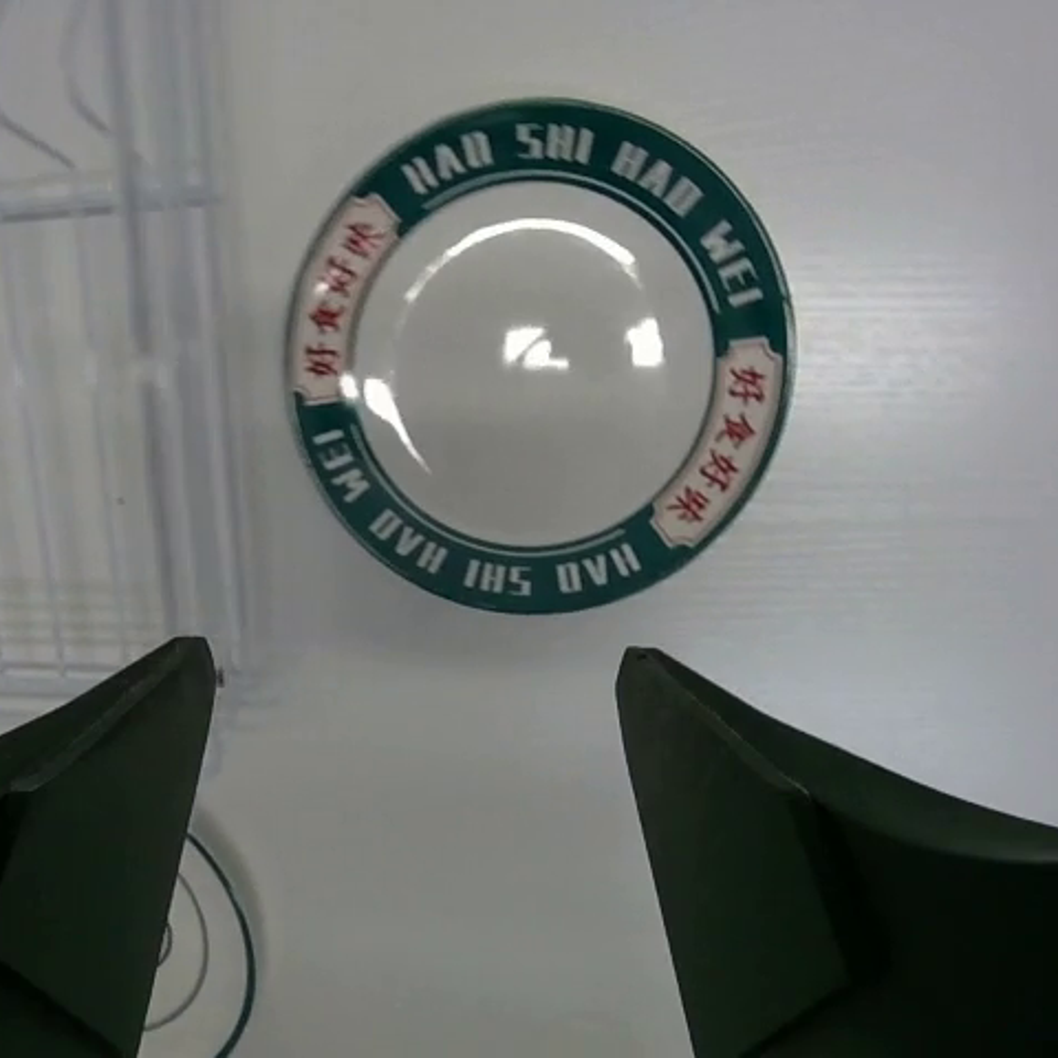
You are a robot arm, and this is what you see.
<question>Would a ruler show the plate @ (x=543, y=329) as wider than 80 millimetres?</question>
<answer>Yes.</answer>
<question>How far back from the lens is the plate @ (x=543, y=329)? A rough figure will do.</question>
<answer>It's 32 centimetres away.</answer>
